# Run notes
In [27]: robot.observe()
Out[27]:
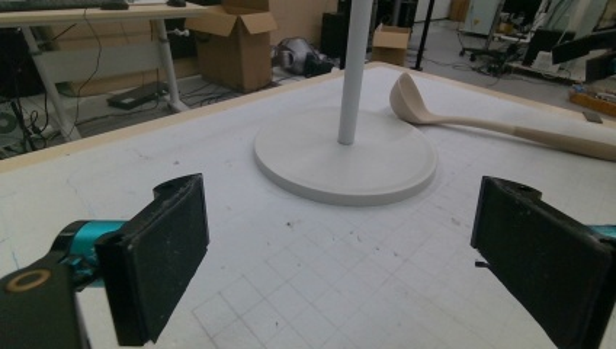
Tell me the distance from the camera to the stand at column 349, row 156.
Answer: 13.5 inches
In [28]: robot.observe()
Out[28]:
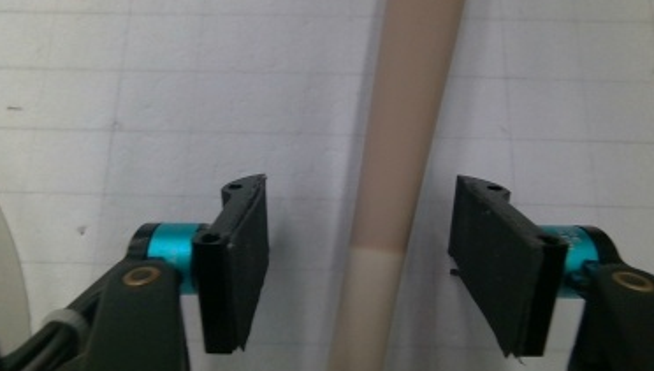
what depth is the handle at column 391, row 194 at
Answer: 3.8 inches
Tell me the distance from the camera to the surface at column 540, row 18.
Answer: 4.8 inches
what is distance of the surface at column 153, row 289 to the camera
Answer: 2.5 inches
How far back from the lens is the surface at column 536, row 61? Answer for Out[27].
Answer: 116.5 inches
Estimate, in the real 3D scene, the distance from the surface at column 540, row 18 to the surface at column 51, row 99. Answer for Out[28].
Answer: 6.1 inches
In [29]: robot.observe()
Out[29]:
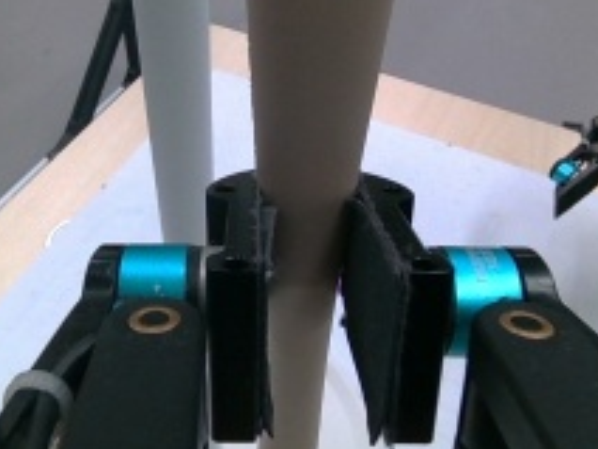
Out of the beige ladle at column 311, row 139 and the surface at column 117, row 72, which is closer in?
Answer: the beige ladle at column 311, row 139
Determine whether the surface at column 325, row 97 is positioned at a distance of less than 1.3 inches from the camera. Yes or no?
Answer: no
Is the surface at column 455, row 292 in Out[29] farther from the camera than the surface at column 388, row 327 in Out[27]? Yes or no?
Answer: no
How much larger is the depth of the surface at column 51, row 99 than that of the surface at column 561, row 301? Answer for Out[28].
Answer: 0.9 inches
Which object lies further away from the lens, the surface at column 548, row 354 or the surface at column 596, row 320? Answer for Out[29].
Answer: the surface at column 596, row 320
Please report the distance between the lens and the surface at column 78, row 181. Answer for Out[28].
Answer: 4.4 inches
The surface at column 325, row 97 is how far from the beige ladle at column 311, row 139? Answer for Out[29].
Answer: 0.3 inches
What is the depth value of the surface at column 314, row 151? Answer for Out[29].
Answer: 3.4 inches
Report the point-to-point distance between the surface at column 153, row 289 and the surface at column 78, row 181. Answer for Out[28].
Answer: 2.7 inches
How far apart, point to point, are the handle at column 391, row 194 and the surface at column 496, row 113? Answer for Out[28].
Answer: 1.8 inches
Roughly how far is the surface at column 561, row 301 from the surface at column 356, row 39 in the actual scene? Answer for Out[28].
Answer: 3.6 inches
